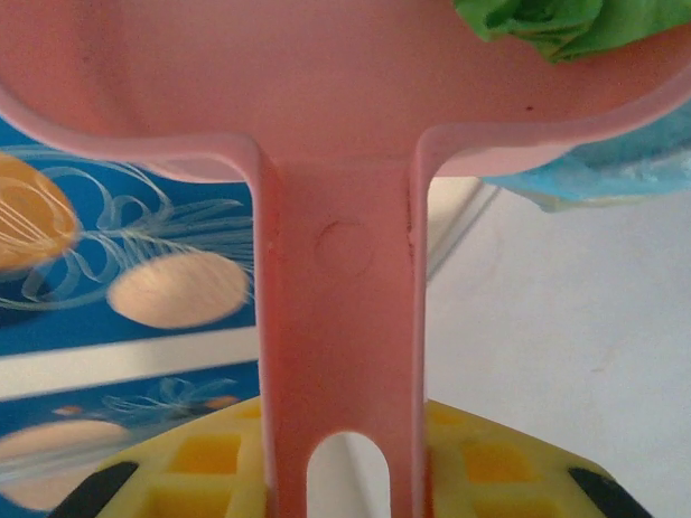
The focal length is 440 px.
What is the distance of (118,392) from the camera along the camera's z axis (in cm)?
73.8

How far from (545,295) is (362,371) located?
477 millimetres

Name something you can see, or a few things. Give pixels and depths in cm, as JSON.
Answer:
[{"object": "green scrap", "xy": [561, 16], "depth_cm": 10.1}, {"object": "pink dustpan", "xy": [338, 123], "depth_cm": 10.8}]

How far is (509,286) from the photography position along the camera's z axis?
539mm

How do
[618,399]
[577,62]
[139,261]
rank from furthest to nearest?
1. [139,261]
2. [618,399]
3. [577,62]

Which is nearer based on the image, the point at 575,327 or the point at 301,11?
the point at 301,11

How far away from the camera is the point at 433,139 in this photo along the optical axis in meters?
0.06

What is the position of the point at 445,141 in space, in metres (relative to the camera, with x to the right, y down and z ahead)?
(0.014, -0.017, 0.064)

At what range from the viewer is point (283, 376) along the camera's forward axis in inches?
2.71

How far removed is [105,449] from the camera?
34.05 inches

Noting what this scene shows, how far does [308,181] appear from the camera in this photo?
71mm

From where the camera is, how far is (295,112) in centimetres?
10.8

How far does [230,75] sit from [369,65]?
0.112 ft

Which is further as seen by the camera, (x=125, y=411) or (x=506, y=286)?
(x=125, y=411)

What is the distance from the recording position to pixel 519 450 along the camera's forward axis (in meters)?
0.07

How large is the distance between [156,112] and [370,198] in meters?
0.07

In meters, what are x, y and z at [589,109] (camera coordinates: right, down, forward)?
(0.056, -0.035, 0.101)

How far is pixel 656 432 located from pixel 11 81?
0.50 m
